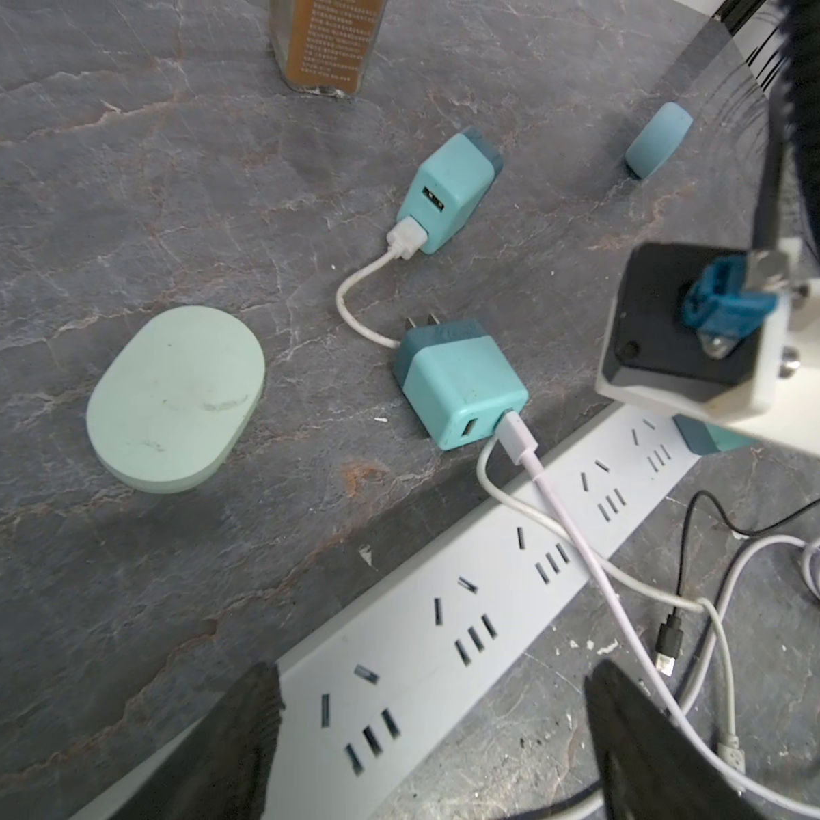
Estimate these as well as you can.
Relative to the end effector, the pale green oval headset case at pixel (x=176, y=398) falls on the left.
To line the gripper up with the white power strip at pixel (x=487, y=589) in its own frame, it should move 2 cm right and 3 cm down.
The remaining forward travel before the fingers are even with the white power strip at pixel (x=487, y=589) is 5 cm.
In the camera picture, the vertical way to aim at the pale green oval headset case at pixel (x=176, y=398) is up.
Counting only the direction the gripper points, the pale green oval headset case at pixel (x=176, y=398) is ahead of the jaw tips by 7 cm.
